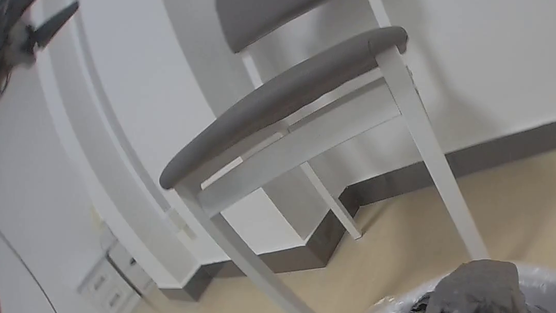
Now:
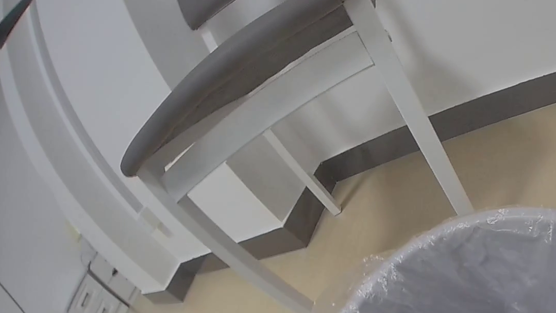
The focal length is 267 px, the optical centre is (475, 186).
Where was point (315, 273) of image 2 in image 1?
[331, 292]
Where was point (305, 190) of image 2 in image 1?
[329, 212]
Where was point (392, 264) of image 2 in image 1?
[404, 300]
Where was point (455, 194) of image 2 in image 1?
[468, 235]
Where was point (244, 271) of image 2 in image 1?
[261, 283]
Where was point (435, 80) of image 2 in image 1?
[460, 117]
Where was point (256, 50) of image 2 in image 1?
[295, 94]
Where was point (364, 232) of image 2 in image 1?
[382, 259]
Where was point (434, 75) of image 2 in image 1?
[460, 112]
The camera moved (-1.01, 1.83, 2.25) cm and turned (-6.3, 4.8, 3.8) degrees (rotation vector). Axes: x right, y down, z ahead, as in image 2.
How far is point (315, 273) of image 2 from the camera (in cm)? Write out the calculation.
Match in image 1: (331, 292)
Lens distortion: too large to triangulate
Depth ~ 57.6 cm
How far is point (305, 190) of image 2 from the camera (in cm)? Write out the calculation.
Match in image 1: (329, 212)
Lens distortion: too large to triangulate
Depth ~ 71.1 cm
